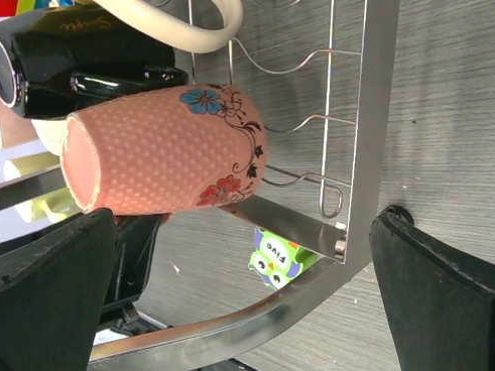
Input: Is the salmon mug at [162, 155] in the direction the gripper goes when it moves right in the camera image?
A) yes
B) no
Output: B)
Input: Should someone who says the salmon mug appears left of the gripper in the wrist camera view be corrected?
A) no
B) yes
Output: A)
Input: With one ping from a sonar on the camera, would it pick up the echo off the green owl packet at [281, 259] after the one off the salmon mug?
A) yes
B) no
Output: A)
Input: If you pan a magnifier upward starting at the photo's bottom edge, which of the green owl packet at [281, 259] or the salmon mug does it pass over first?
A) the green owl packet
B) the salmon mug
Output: A)
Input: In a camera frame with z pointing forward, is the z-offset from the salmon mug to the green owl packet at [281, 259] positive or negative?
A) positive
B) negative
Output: A)
